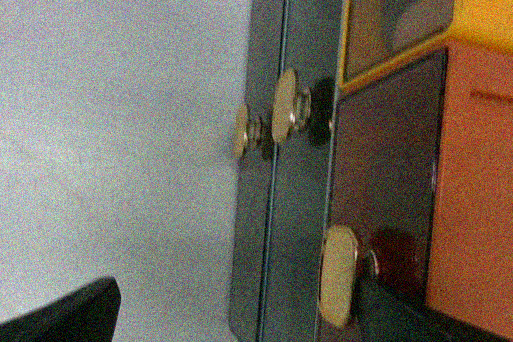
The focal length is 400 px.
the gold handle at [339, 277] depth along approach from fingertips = 0.3 in.
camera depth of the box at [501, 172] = 5.2 in.
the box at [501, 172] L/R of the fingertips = Right.
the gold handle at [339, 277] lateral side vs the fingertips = Right.
